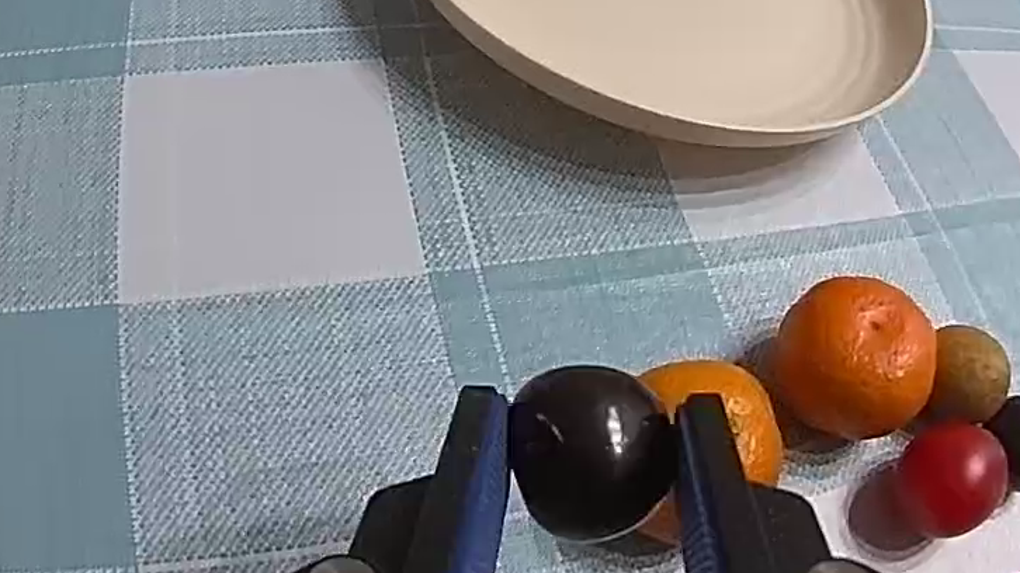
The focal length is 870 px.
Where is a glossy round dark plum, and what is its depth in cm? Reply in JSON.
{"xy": [595, 443], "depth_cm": 11.8}
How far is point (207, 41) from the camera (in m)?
0.235
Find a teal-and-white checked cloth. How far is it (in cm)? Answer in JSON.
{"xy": [70, 215], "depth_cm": 19.1}
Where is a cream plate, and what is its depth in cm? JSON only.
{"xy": [757, 11], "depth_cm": 30.3}
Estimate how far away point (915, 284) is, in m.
0.252
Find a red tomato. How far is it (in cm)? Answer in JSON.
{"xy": [953, 475], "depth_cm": 18.5}
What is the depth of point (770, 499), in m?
0.097
